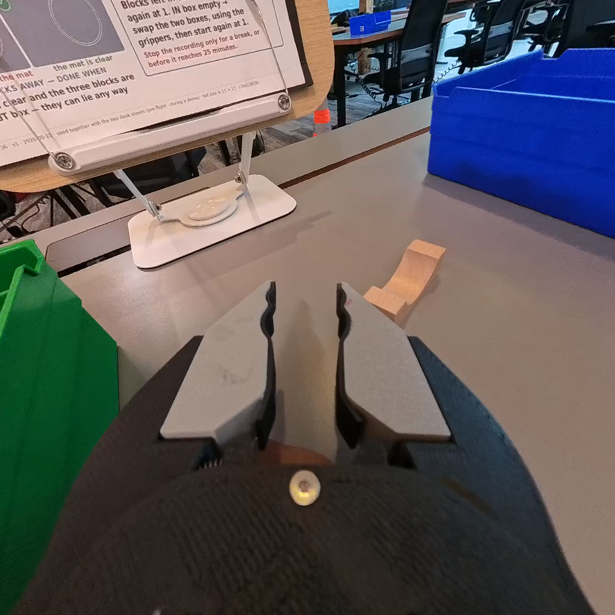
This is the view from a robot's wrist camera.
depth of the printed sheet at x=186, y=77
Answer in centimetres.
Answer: The printed sheet at x=186, y=77 appears at a camera distance of 21.9 centimetres.
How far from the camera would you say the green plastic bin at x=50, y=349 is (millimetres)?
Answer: The range from the camera to the green plastic bin at x=50, y=349 is 143 millimetres.
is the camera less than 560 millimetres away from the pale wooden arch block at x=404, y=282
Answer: Yep
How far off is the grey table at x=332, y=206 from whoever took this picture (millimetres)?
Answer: The camera sees the grey table at x=332, y=206 at a depth of 356 millimetres.
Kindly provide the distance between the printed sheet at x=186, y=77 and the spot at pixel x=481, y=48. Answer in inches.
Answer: The distance separating the printed sheet at x=186, y=77 and the spot at pixel x=481, y=48 is roughly 152.4 inches.
